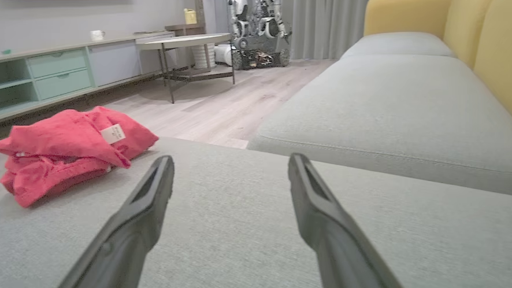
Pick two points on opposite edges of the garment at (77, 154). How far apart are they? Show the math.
Physical size ≈ 11.6 cm
Edges: (60, 111), (87, 179)
Apparent size = √((87 − 60)² + (179 − 111)²) = 73 px
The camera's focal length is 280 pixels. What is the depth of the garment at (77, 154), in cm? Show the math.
Depth = focal length × physical size ÷ apparent size = 280 × 11.6 ÷ 73 = 44.5 cm
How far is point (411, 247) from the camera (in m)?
0.25
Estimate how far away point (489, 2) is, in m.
1.14
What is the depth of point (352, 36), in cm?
333.8
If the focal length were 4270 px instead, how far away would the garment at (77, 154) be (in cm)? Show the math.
Depth = focal length × physical size ÷ apparent size = 4270 × 11.6 ÷ 73 = 678.5 cm
